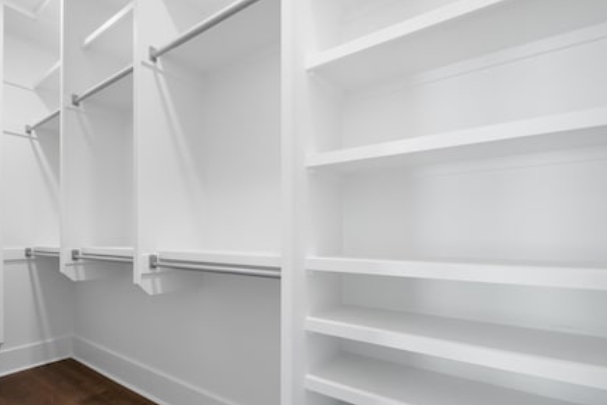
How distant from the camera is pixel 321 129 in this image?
3.40ft

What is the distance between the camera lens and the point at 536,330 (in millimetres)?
786

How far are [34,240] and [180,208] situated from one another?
1.74m

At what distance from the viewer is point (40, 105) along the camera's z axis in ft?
8.29

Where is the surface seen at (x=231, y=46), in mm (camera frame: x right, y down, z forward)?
(-316, -668, 1444)

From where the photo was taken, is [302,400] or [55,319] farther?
[55,319]

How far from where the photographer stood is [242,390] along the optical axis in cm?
141

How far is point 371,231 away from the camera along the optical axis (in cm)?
108

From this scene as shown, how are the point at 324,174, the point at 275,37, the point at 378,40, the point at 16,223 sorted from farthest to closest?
1. the point at 16,223
2. the point at 275,37
3. the point at 324,174
4. the point at 378,40

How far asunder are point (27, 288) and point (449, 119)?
118 inches

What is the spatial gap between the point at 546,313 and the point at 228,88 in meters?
1.50

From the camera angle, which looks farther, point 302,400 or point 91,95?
point 91,95

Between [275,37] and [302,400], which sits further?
[275,37]

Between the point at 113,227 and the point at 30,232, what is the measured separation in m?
0.92

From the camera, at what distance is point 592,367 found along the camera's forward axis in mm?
550

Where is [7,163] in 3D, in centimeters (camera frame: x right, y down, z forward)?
(-214, -27, 229)

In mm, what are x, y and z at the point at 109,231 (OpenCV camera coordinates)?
(-1237, 197, 1985)

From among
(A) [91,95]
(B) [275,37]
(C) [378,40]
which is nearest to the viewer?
(C) [378,40]

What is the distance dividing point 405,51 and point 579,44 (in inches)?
16.0

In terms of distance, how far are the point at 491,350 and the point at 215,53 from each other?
152 cm

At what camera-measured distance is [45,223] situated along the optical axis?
2435 mm

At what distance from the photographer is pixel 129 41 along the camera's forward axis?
78.7 inches

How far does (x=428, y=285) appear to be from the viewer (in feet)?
3.19
